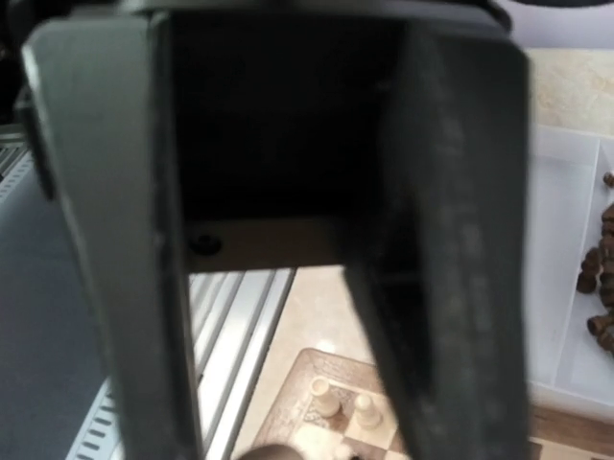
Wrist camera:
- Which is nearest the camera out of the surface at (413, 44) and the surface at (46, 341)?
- the surface at (413, 44)
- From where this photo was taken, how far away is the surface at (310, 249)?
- 4.6 inches
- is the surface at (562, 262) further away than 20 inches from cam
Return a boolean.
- false
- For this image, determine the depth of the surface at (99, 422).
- 14.3 inches
